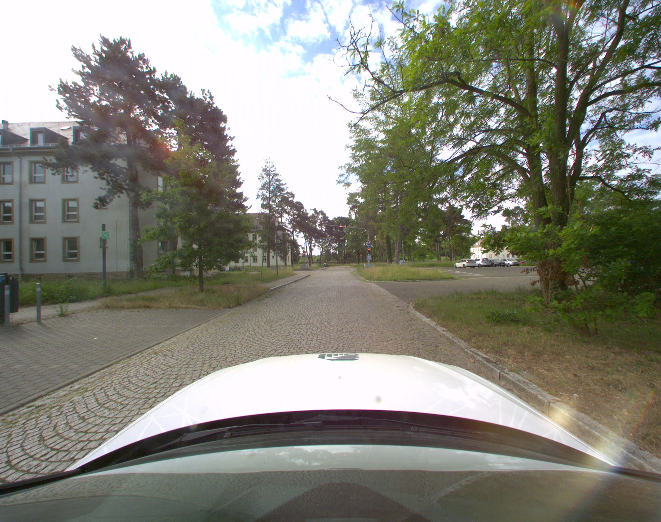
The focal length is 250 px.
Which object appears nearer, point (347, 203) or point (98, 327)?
point (98, 327)

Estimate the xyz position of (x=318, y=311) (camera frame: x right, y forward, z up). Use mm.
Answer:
(-543, 7843, -1615)

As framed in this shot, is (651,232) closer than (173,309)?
Yes

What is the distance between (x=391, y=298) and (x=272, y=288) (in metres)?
7.07

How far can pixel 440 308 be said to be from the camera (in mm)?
6628

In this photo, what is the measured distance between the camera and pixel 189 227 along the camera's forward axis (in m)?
11.9

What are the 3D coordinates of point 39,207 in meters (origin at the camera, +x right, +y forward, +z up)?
(-27.91, 23.39, 4.87)

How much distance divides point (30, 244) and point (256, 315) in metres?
29.0

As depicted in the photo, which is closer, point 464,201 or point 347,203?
point 464,201

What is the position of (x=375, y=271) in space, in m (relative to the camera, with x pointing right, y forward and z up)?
(3.32, 20.59, -0.98)

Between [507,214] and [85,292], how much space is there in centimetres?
1633

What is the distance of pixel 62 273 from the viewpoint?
2217cm

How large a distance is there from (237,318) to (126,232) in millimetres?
21905

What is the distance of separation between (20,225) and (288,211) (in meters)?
43.8

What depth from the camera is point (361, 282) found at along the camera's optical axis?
61.6 ft

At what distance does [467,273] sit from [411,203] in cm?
1881

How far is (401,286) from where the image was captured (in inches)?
565

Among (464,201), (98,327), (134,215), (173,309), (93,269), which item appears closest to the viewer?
(464,201)

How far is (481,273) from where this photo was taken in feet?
74.8

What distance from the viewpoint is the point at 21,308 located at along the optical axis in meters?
7.08

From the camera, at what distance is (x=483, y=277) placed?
1893cm

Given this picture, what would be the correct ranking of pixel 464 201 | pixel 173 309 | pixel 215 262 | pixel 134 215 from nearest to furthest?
pixel 464 201 < pixel 173 309 < pixel 215 262 < pixel 134 215

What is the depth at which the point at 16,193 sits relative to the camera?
73.2ft
